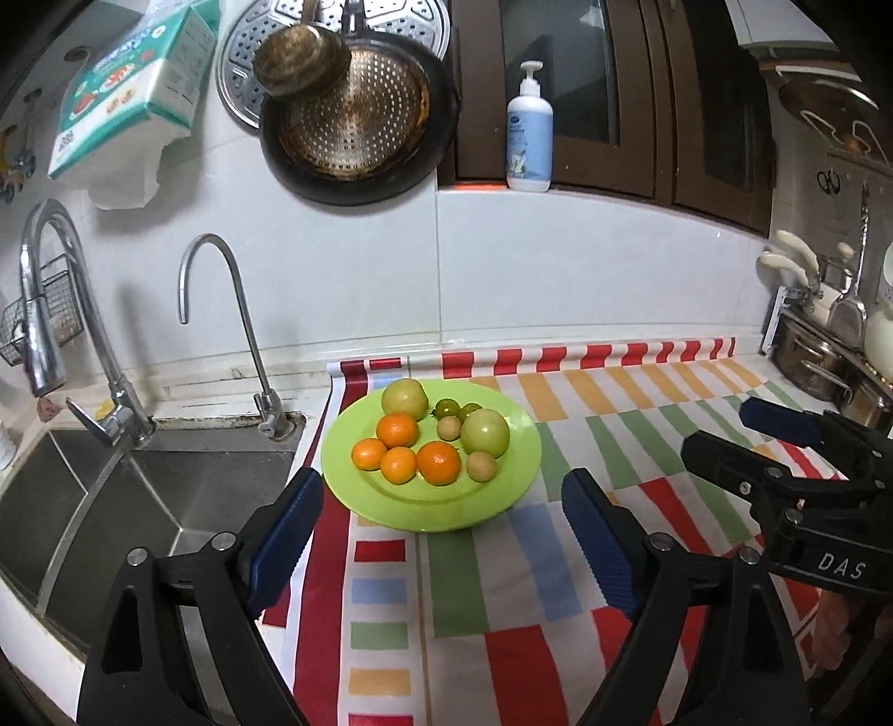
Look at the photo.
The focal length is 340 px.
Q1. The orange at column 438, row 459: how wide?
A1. about 3.7 centimeters

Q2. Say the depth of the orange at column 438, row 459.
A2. about 28.8 centimeters

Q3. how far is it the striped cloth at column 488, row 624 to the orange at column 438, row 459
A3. about 14.3 centimeters

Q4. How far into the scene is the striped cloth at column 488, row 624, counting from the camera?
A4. about 19.1 centimeters

